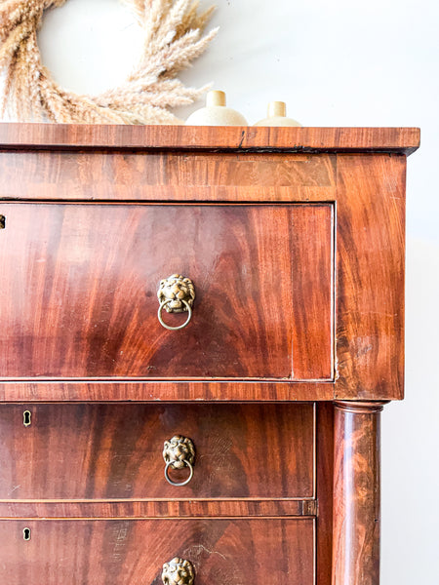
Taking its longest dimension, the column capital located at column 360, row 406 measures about 7 cm.
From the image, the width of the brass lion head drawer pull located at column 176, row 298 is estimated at 5 cm.
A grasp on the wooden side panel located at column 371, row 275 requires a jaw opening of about 9 cm.
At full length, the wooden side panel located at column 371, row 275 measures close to 34 cm.
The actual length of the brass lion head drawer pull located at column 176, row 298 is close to 8 cm.
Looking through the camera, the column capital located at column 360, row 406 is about 85 cm away.
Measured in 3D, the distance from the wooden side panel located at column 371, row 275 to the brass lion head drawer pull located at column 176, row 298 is 27 cm.
